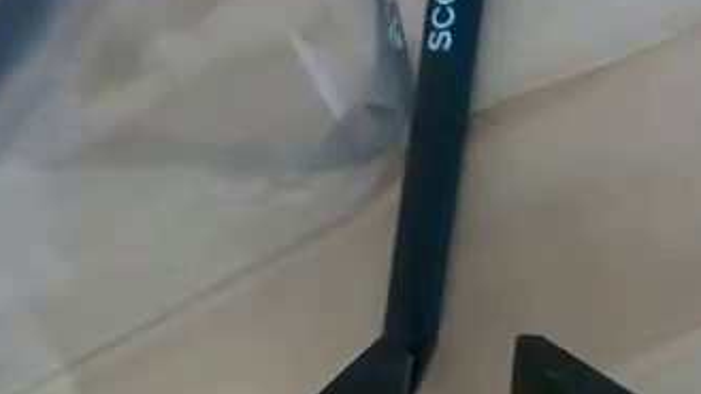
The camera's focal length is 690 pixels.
Q1. Any idea how far the surface at (584, 152) is from the surface at (363, 109) in cm? Round it.
A1. 4 cm

Q2. Say the depth of the surface at (94, 118). In cm, please. Round it.
A2. 15 cm

Q3. What's the length of the vector from the surface at (333, 15) to the surface at (52, 331) in cm? Round it.
A3. 9 cm

